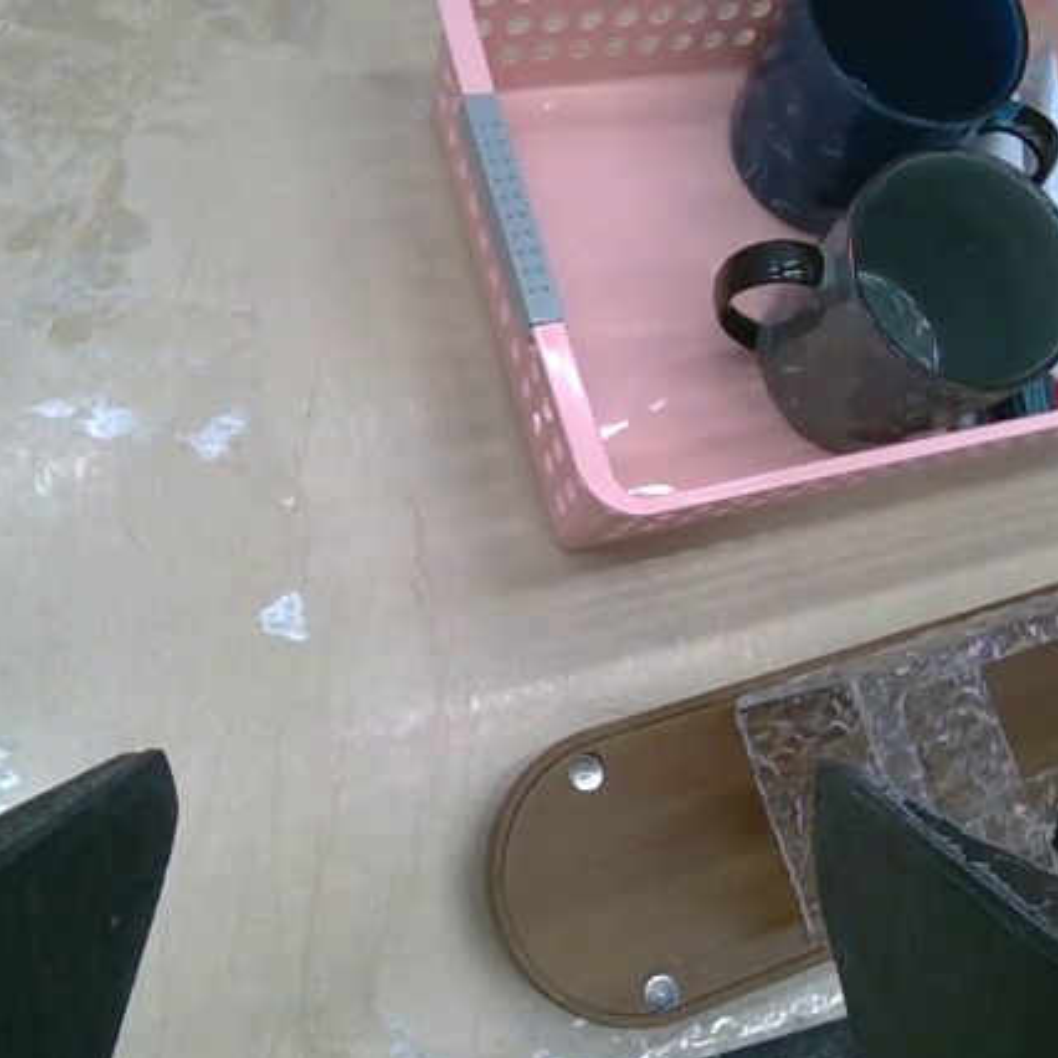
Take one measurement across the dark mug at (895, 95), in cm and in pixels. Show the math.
Physical size ≈ 11.1 cm
Edges: (731, 133), (1024, 67)
Apparent size = √((1024 - 731)² + (133 - 67)²) = 300 px
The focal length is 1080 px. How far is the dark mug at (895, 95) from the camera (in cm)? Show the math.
Distance from the camera = focal length · physical size / apparent size = 1080 · 11.1 / 300 = 40.0 cm
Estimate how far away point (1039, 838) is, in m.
0.321
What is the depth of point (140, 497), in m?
0.370
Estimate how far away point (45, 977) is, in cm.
10.9
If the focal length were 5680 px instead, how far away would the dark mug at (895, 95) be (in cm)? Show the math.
Distance from the camera = focal length · physical size / apparent size = 5680 · 11.1 / 300 = 210.2 cm
